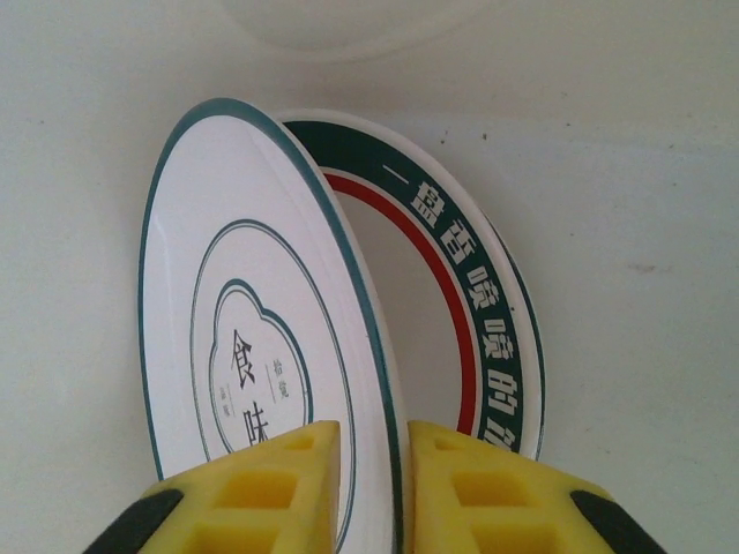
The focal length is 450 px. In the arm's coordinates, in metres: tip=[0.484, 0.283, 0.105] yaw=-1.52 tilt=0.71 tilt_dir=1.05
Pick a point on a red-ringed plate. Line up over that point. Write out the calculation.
Red-ringed plate: at (462, 289)
Where the gripper would land: (375, 442)
Error right in the image ~ -0.007 m (as if seen from straight overhead; perspective puts the point's pixel right of the landing spot)
Error up in the image ~ 0.026 m
Image right, in the arm's axes = (cos(yaw), sin(yaw)) = (cos(-1.52), sin(-1.52)) = (0.051, -0.999)
Image up, in the arm's axes = (-sin(yaw), cos(yaw)) = (0.999, 0.051)
Move = error right * image right + error up * image up = -0.007 * (0.051, -0.999) + 0.026 * (0.999, 0.051) = (0.026, 0.008) m
Target = tip + move = (0.484, 0.283) + (0.026, 0.008) = (0.510, 0.291) m
Length of the move = sqrt(0.026**2 + 0.008**2) = 0.027 m
Already lined up (within 0.02 m)? 0.027 >= 0.02, so no
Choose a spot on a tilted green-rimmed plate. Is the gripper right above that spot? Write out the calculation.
Tilted green-rimmed plate: at (255, 312)
Where the gripper would land: (375, 442)
Error right in the image ~ -0.054 m
Error up in the image ~ 0.021 m
Image right, in the arm's axes = (cos(yaw), sin(yaw)) = (cos(-1.52), sin(-1.52)) = (0.051, -0.999)
Image up, in the arm's axes = (-sin(yaw), cos(yaw)) = (0.999, 0.051)
Move = error right * image right + error up * image up = -0.054 * (0.051, -0.999) + 0.021 * (0.999, 0.051) = (0.018, 0.055) m
Target = tip + move = (0.484, 0.283) + (0.018, 0.055) = (0.502, 0.338) m
Length of the move = sqrt(0.018**2 + 0.055**2) = 0.058 m
Lined up (within 0.02 m)? 0.058 >= 0.02, so no
